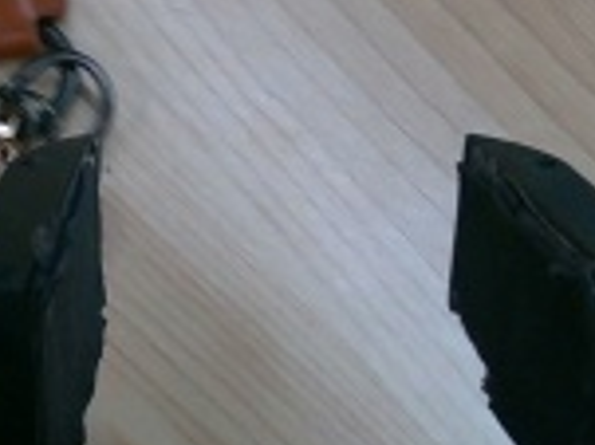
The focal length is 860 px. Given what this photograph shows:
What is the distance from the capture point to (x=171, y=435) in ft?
0.588

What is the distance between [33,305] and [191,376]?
0.115 metres

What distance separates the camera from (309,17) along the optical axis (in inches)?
7.73

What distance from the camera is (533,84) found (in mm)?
202

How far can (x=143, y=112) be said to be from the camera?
188mm

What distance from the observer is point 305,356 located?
0.609ft

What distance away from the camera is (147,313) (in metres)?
0.182

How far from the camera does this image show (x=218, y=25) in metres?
0.193

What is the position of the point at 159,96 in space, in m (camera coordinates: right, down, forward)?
(-0.031, -0.028, 0.189)

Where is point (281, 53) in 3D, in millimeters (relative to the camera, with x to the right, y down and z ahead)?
(-4, -39, 194)

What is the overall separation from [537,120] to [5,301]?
0.157 metres

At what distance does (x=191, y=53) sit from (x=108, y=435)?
8.5cm

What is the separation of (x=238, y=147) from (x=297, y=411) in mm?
58

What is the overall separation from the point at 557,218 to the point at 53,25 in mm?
130

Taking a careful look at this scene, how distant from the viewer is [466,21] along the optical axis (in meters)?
0.202

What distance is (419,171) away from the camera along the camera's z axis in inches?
7.69

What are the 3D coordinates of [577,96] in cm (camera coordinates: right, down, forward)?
(6.4, -3.0, 20.3)

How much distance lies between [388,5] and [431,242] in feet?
0.182
